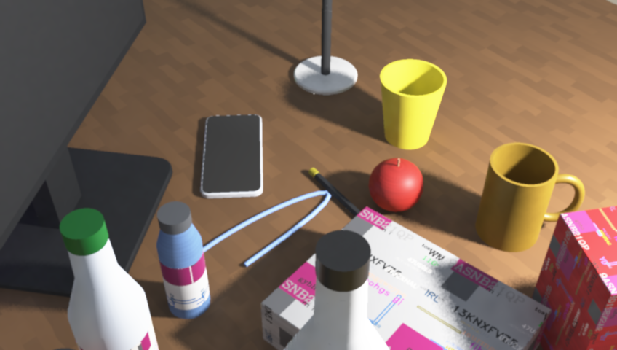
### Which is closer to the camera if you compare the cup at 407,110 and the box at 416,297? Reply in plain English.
Between the cup at 407,110 and the box at 416,297, the lens is nearest to the box.

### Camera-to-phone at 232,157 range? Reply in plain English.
As far as I can tell, the phone at 232,157 is 89.1 cm from the camera.

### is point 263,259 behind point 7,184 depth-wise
yes

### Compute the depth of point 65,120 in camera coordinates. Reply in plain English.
In camera coordinates, point 65,120 has a depth of 75.6 cm.

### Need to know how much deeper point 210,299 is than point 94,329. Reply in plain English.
In this image, point 210,299 is behind point 94,329 by roughly 20.3 cm.

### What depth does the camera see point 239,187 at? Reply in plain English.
Seen from the camera, point 239,187 lies at a depth of 85.0 cm.

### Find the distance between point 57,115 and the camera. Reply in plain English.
The z-distance from the camera to point 57,115 is 73.7 cm.

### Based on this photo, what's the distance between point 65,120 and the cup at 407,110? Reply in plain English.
The direct distance between point 65,120 and the cup at 407,110 works out to 39.1 cm.

